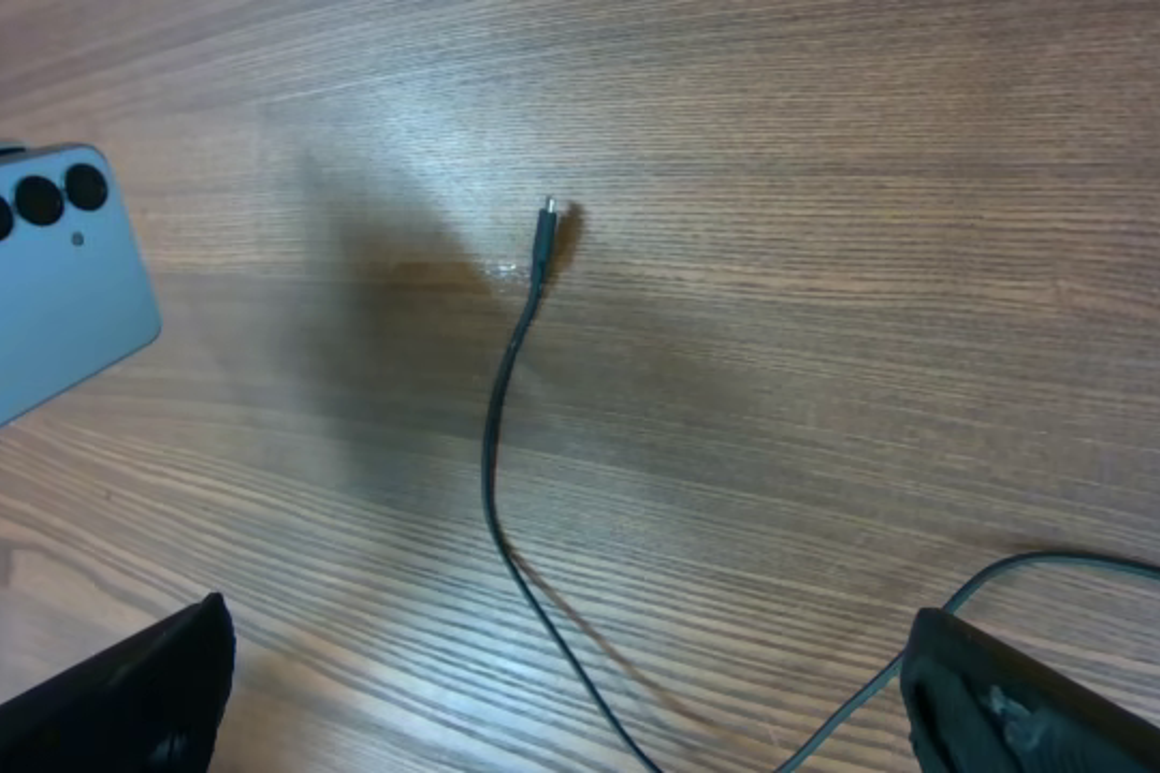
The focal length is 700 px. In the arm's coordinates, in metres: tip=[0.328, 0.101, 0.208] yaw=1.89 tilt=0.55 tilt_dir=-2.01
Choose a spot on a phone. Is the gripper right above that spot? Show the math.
Phone: pixel (24, 310)
Going straight down, the gripper lands at: (780, 439)
Offset right in the image ≈ -0.193 m
Offset up in the image ≈ 0.050 m
Image right, in the arm's axes = (cos(yaw), sin(yaw)) = (cos(1.89), sin(1.89)) = (-0.314, 0.949)
Image up, in the arm's axes = (-sin(yaw), cos(yaw)) = (-0.949, -0.314)
Move = offset right × image right + offset up × image up = -0.193 × (-0.314, 0.949) + 0.050 × (-0.949, -0.314) = (0.013, -0.199) m
New position = tip + move = (0.328, 0.101) + (0.013, -0.199) = (0.341, -0.098) m
Distance to move = √(0.013² + (-0.199)²) = 0.199 m
Lined up (within 0.02 m)? 0.199 ≥ 0.02, so no
